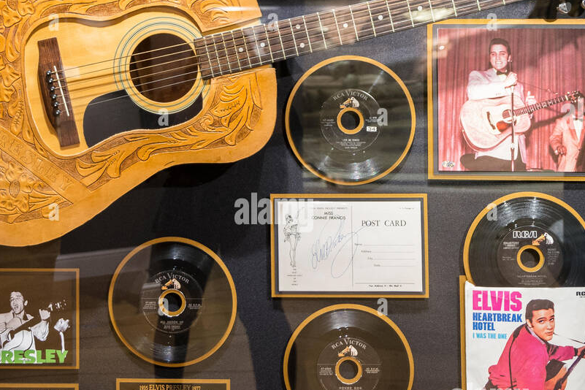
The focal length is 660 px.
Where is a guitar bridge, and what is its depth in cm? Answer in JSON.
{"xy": [55, 93], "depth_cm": 91.7}
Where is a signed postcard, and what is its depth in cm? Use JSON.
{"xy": [349, 246], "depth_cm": 90.8}
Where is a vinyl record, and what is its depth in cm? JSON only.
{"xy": [529, 245], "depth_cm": 91.4}
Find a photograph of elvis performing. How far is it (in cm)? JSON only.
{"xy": [529, 100], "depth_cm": 91.4}
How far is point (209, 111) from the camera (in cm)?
91.1
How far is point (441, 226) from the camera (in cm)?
91.0
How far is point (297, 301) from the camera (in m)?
0.918
